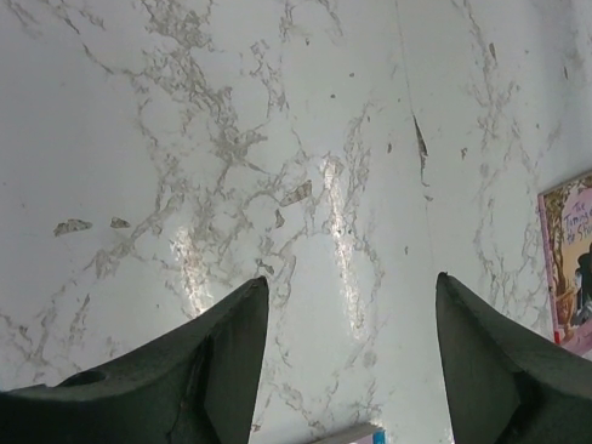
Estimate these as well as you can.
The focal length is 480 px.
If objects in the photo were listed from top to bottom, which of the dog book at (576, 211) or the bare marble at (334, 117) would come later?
The dog book.
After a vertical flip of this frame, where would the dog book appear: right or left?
Right.
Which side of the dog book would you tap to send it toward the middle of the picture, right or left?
Right.
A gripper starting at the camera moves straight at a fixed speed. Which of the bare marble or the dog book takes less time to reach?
The bare marble.
